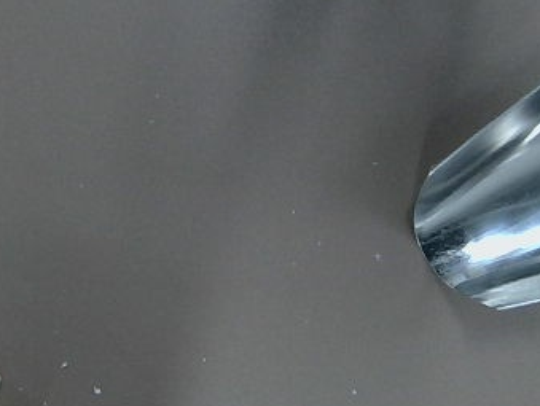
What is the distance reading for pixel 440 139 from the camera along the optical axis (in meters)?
0.348

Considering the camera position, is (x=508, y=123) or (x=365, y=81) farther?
(x=365, y=81)

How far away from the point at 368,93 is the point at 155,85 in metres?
0.099

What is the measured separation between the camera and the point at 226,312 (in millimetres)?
338

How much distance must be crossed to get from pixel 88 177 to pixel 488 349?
20.1cm

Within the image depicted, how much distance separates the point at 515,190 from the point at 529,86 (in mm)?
55

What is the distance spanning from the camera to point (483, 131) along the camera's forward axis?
0.329m

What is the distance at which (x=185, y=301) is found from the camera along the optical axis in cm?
33.7

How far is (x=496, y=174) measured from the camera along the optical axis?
32.9cm

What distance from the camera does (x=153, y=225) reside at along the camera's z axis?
339mm

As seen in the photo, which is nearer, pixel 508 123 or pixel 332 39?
pixel 508 123

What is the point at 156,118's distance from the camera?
342mm

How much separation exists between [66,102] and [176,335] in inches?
4.71

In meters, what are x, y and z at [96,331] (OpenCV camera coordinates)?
(-0.080, 0.060, 0.334)

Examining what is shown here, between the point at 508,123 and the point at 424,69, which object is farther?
the point at 424,69

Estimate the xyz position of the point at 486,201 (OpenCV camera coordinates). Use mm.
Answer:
(95, 0, 331)

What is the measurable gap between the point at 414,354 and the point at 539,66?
0.145m

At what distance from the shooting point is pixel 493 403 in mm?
340

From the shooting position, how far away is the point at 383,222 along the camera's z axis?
13.54 inches

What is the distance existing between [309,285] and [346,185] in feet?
0.162

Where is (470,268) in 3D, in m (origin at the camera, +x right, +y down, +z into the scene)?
(0.089, 0.029, 0.335)
